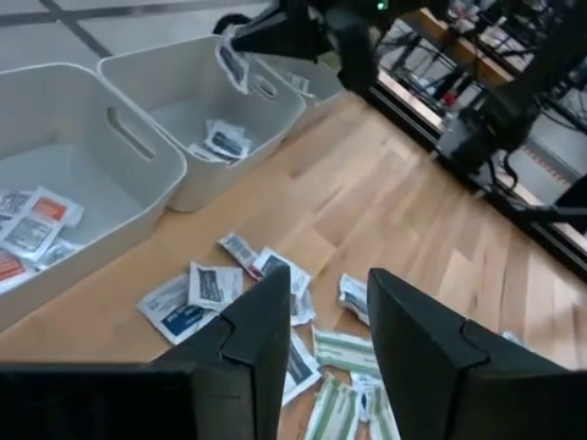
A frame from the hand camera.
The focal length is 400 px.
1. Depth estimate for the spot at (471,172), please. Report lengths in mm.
709 mm.
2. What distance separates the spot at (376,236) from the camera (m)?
0.499 m.
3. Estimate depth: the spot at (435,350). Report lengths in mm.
66 mm.
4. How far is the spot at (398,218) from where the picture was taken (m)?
0.548 m.
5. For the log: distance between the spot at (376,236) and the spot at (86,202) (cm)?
32.6 cm.
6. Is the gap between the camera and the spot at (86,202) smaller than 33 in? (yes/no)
Yes.
